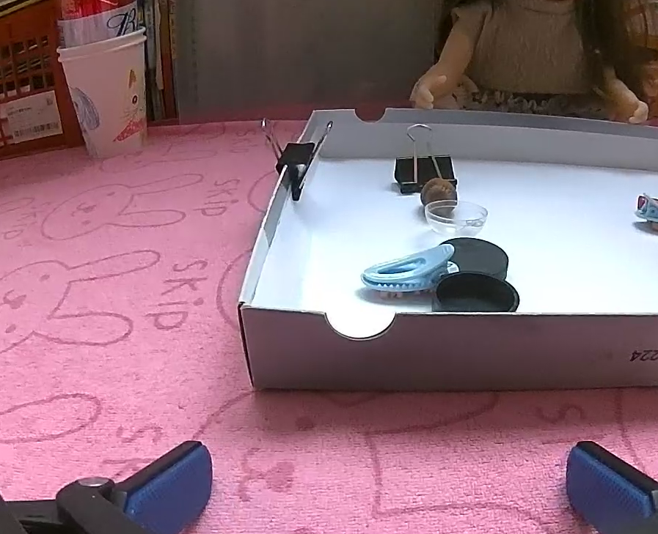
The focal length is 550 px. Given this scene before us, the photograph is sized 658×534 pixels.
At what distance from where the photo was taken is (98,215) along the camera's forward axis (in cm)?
32.5

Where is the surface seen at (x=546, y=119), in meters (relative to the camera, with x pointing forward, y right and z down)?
(0.344, 0.145, -0.104)

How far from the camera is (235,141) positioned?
424 mm

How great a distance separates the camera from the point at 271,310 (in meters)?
0.165

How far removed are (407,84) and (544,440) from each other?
375 mm

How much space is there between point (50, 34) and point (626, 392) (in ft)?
1.679

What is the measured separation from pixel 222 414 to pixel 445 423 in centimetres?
7.4

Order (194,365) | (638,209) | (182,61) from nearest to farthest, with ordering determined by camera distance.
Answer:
1. (194,365)
2. (638,209)
3. (182,61)

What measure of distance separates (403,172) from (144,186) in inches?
6.93

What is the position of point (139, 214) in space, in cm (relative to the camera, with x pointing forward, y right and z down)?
(31.9, -11.5, -3.3)

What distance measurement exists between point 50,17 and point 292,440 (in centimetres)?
44.3

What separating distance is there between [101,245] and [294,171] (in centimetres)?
11.6

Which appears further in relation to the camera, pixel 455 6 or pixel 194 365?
pixel 455 6

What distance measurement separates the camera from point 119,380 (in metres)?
0.195

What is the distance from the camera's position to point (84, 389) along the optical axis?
0.629 ft

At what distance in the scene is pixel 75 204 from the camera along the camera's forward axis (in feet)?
1.135

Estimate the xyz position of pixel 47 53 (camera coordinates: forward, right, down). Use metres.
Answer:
(0.433, -0.265, -0.201)

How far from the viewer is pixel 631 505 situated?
0.092 metres

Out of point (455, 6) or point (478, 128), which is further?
point (455, 6)

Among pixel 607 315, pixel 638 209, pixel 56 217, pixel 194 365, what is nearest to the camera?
pixel 607 315

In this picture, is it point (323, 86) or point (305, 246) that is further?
point (323, 86)

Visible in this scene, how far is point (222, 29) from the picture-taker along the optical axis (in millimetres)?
452

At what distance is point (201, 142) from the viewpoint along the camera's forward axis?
1.404 feet
